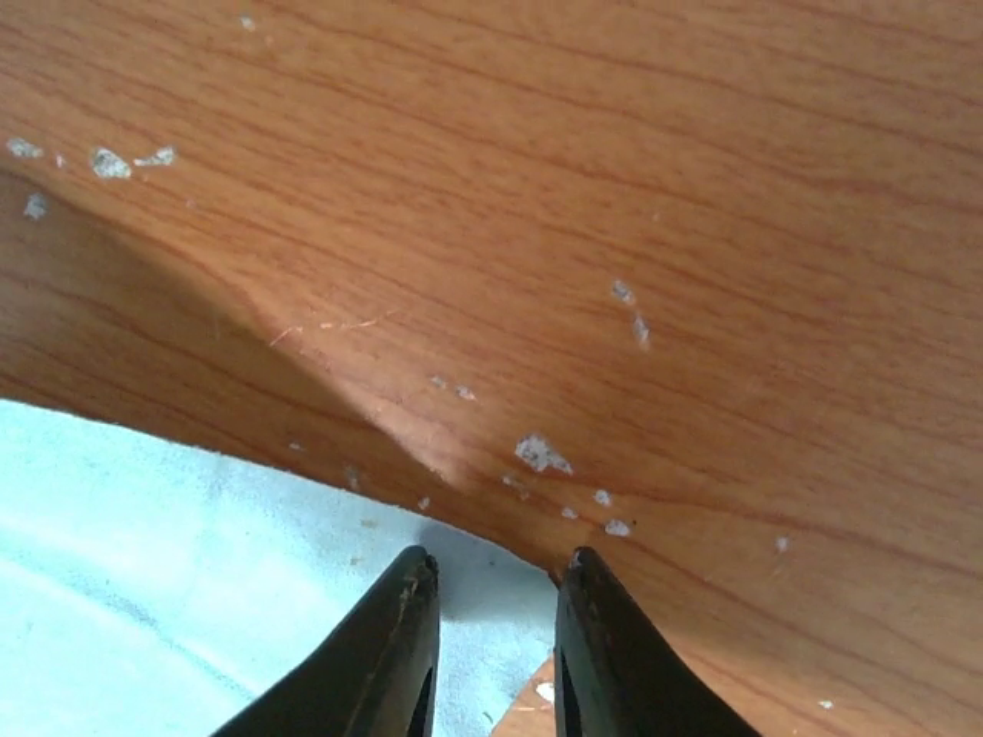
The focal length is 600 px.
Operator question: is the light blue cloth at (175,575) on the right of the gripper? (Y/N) N
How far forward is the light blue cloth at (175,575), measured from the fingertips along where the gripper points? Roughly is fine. 0.01 m
